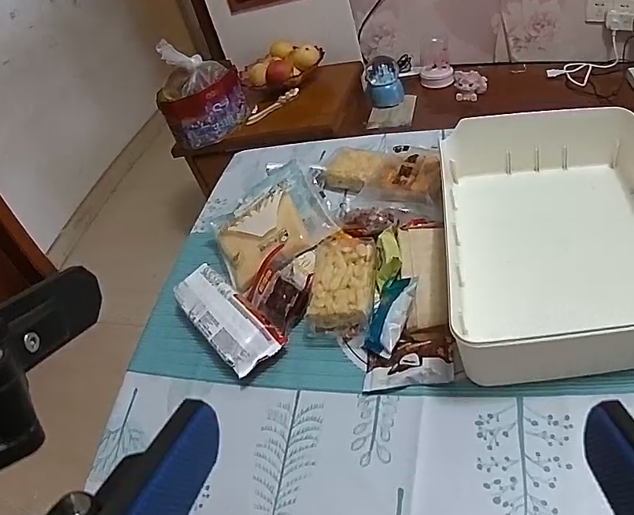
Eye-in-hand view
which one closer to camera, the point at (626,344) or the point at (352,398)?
The point at (626,344)
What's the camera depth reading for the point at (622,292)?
About 403 mm
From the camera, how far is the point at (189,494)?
About 99 mm
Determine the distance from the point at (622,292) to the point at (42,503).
About 1616 mm
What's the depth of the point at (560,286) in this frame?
About 435 mm
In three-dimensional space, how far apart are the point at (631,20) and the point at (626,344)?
About 1328 mm
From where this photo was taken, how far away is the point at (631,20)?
About 1106 mm
